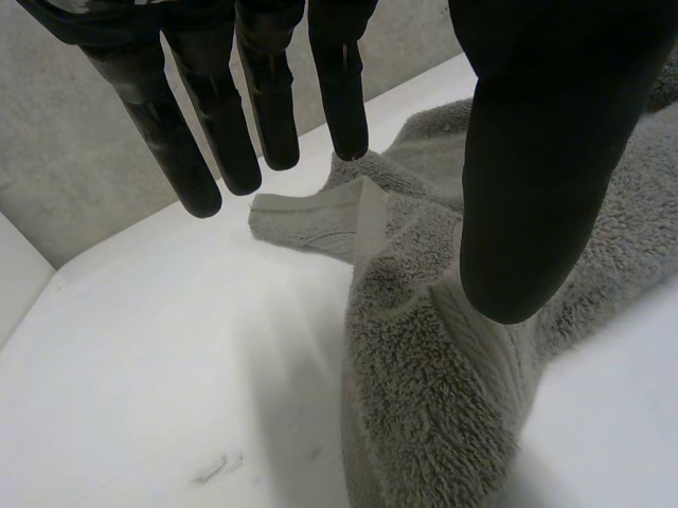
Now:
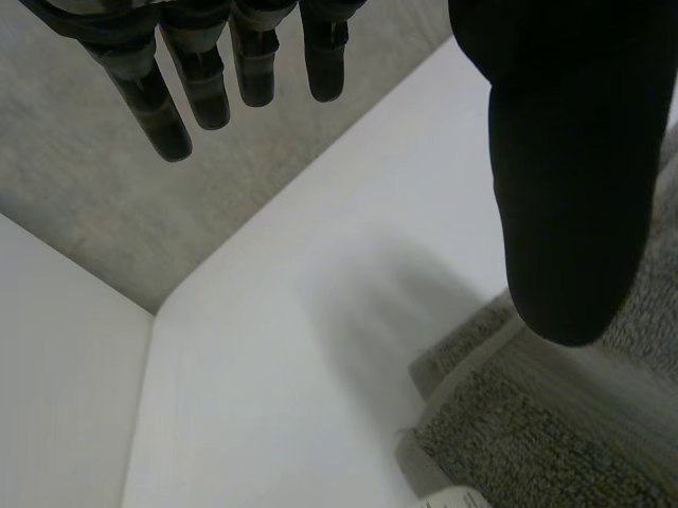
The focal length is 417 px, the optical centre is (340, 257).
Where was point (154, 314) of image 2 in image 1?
[56, 269]
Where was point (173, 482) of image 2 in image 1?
[21, 374]
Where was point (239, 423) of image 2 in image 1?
[92, 334]
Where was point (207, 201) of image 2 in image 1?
[132, 181]
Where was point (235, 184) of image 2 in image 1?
[161, 173]
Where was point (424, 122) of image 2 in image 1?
[316, 155]
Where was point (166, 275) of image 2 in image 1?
[78, 237]
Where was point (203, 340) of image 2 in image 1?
[90, 285]
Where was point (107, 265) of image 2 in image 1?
[24, 214]
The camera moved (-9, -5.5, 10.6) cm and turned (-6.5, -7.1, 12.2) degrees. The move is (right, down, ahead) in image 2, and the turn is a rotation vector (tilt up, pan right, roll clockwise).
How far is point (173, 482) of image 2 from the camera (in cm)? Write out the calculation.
Same point in image 1: (21, 374)
Lens distortion: small
Corrected for the turn = (21, 374) rotated by (6.5, 7.1, -12.2) degrees = (127, 370)
Shift in y = 370 - 482 = -112 px
Pixels from centre = 370 - 257 = 113 px
Depth = (focal length × move down - pixels from centre × move ahead) / shift = (417 × (-5.5) - 113 × 10.6) / (-112) = (-2293.5 - 1197.8) / (-112) = -3491.3 / (-112) = 31.2 cm
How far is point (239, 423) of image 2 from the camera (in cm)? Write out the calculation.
Same point in image 1: (92, 334)
Lens distortion: small
Corrected for the turn = (92, 334) rotated by (6.5, 7.1, -12.2) degrees = (176, 324)
Shift in y = 324 - 423 = -99 px
Pixels from centre = 324 - 257 = 67 px
Depth = (focal length × move down - pixels from centre × move ahead) / shift = (417 × (-5.5) - 67 × 10.6) / (-99) = (-2293.5 - 710.2) / (-99) = -3003.7 / (-99) = 30.3 cm
